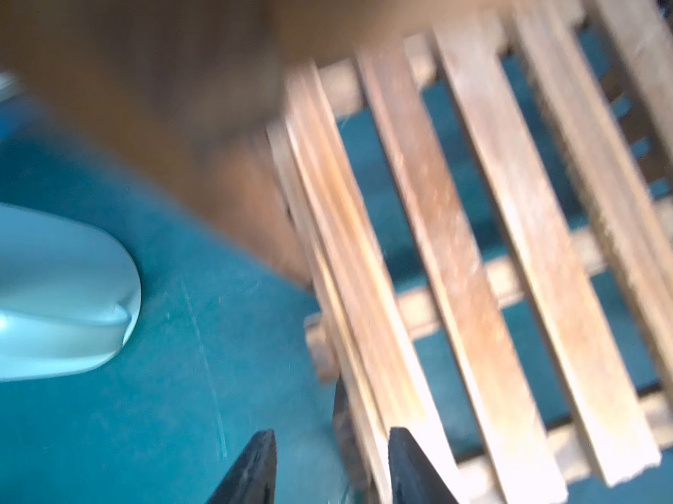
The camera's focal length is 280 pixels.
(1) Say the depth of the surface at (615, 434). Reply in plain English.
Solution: The depth is 11.2 cm.
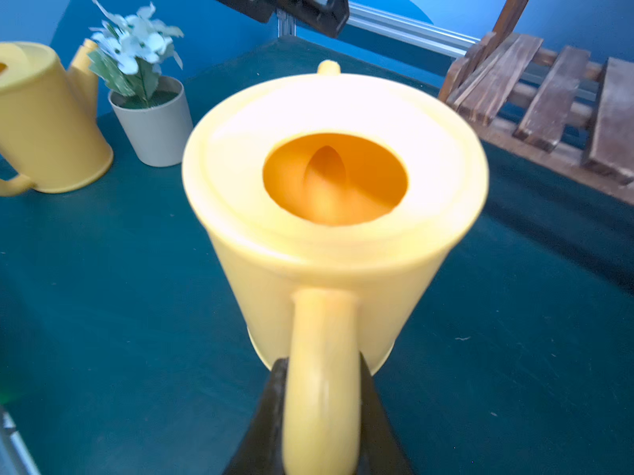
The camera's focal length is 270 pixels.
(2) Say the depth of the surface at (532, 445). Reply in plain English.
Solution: The depth is 21.3 cm.
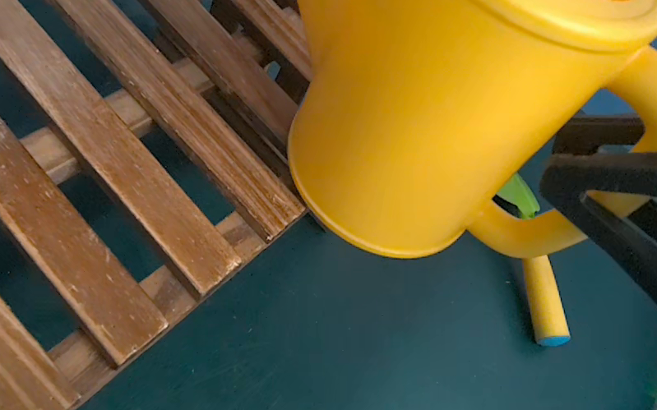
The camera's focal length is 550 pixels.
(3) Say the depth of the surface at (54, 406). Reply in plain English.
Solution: The depth is 16.2 cm.
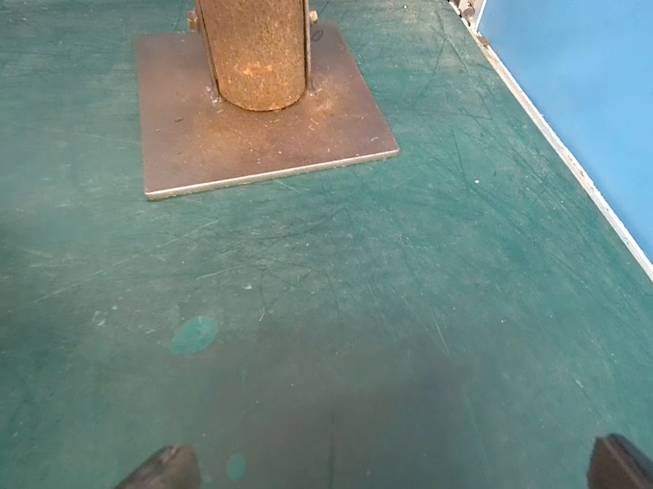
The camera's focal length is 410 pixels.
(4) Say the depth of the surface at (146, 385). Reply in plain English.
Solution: The depth is 17.0 cm.
